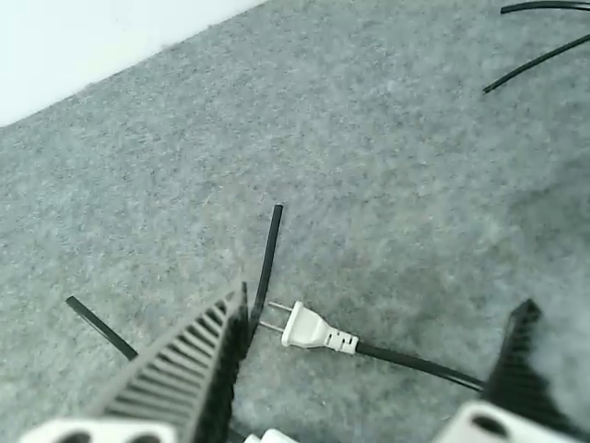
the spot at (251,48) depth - 362 millimeters
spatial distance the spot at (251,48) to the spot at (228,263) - 202 millimeters
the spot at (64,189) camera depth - 327 millimeters
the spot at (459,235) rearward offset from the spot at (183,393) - 157 millimeters
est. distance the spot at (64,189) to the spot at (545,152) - 341 millimeters
